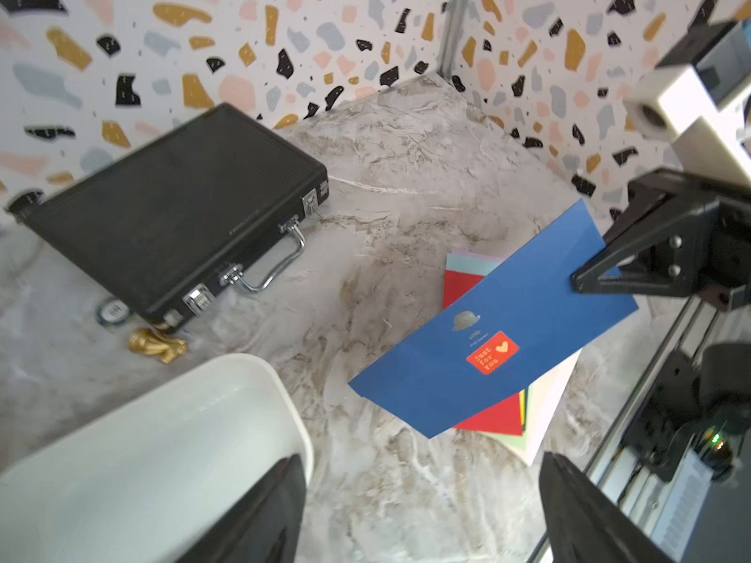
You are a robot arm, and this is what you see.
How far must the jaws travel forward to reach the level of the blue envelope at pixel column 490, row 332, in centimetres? 13.8
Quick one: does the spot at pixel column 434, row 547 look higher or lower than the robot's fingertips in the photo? lower
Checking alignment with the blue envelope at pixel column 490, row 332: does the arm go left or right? right
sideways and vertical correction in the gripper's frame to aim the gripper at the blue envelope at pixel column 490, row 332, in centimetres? 5.2 to the right and 4.5 down
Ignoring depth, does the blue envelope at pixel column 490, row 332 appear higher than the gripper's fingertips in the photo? yes
